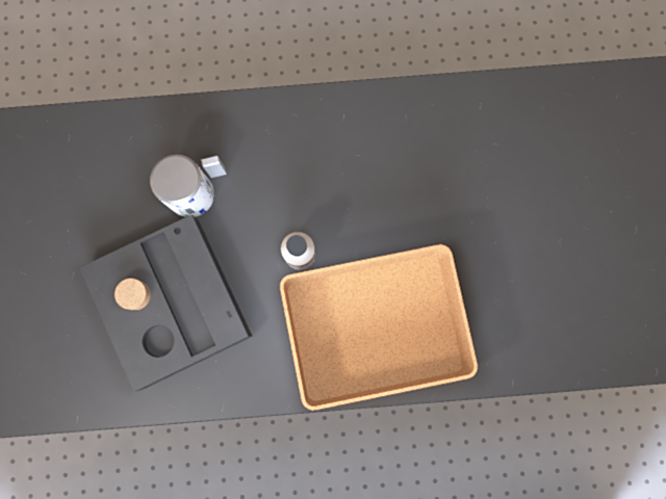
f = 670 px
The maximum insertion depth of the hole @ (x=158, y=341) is 2.2 centimetres.
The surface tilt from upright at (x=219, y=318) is 90 degrees.
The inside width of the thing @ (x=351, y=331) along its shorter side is 18.4 centimetres.
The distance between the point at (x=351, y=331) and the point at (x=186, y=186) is 33.1 centimetres.
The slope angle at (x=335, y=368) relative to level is 0 degrees.
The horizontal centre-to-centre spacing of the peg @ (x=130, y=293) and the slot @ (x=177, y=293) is 6.2 centimetres.
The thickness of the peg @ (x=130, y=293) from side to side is 4.4 centimetres.
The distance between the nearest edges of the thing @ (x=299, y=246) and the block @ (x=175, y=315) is 9.7 centimetres.
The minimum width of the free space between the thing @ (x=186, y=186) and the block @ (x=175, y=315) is 0.7 centimetres.
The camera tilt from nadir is 8 degrees.
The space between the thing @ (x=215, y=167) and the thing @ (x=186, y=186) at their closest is 0.5 centimetres.
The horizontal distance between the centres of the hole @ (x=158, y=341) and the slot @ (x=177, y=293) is 7.5 centimetres.
